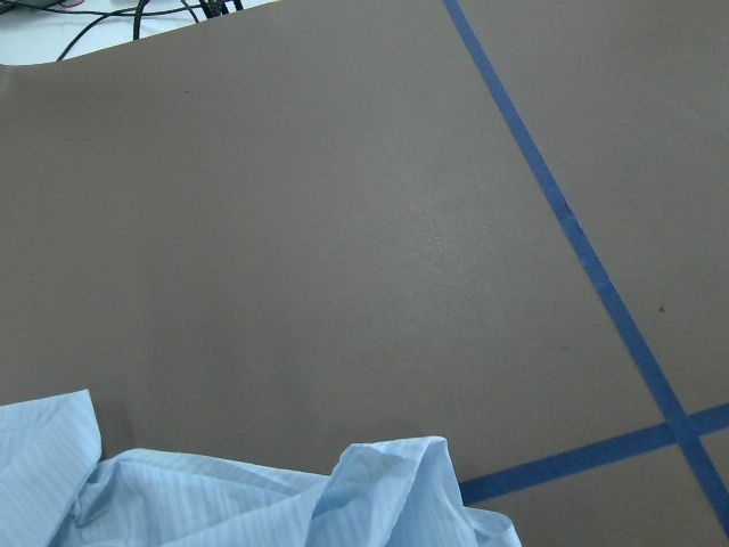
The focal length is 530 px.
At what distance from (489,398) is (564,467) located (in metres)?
0.045

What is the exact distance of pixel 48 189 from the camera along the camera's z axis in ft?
1.205

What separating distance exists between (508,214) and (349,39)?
19.9 cm

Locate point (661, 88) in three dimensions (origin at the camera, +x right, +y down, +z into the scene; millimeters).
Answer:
(194, -121, 346)

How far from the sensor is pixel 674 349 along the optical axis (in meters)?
0.263

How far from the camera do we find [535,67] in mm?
368

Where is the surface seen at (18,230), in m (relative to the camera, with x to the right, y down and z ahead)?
(-0.233, -0.028, 0.352)

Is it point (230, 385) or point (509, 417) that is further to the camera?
point (230, 385)

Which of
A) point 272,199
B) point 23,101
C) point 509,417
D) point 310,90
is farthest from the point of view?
point 23,101

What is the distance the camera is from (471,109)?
35.6 cm

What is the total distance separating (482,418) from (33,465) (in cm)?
23.1

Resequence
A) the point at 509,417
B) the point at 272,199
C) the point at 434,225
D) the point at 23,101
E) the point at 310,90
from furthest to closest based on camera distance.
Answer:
1. the point at 23,101
2. the point at 310,90
3. the point at 272,199
4. the point at 434,225
5. the point at 509,417

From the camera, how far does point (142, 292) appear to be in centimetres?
31.7

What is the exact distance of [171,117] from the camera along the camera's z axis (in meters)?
0.388

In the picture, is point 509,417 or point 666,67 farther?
point 666,67

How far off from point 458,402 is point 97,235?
9.89 inches

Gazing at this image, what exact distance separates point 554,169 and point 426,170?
0.078 m

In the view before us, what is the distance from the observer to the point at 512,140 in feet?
1.114

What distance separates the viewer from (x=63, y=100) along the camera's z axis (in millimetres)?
411

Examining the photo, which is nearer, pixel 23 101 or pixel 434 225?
pixel 434 225

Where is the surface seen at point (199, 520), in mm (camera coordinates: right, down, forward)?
(-79, 118, 251)

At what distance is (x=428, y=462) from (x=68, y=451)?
18.6 cm

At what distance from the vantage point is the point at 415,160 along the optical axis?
34.1 cm
